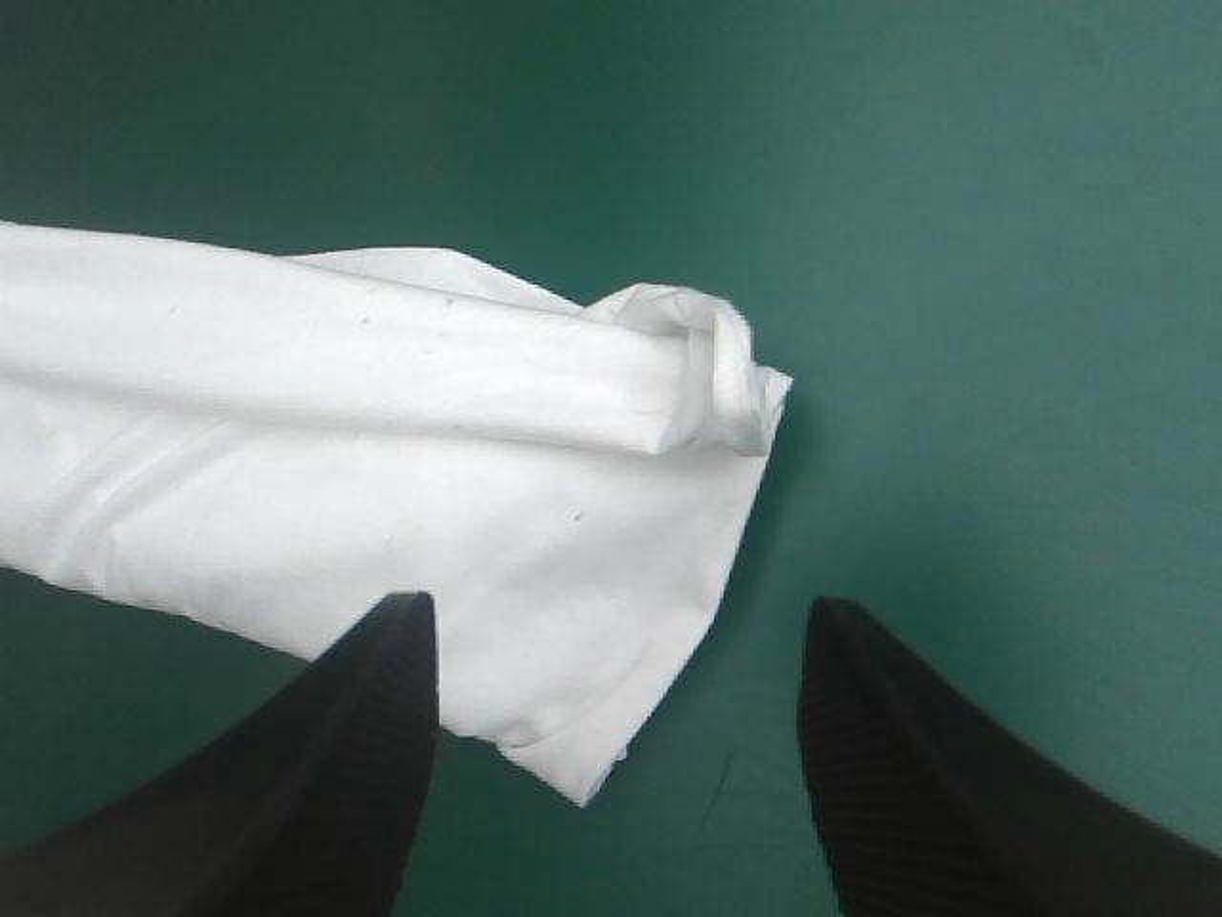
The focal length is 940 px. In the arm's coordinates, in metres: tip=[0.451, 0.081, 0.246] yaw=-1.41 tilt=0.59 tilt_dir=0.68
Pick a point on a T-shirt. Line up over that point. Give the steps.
T-shirt: at (382, 442)
Where the gripper would land: (788, 603)
Gap right in the picture: about -0.134 m
Gap up in the picture: about 0.048 m
Picture right, in the arm's axes = (cos(yaw), sin(yaw)) = (cos(-1.41), sin(-1.41)) = (0.160, -0.987)
Picture up, in the arm's axes = (-sin(yaw), cos(yaw)) = (0.987, 0.160)
Move = gap right * picture right + gap up * picture up = -0.134 * (0.160, -0.987) + 0.048 * (0.987, 0.160) = (0.026, 0.140) m
Target = tip + move = (0.451, 0.081) + (0.026, 0.140) = (0.477, 0.221) m
Distance to move = sqrt(0.026^2 + 0.140^2) = 0.142 m
Lined up to begin with (within 0.02 m)? 0.142 >= 0.02, so no
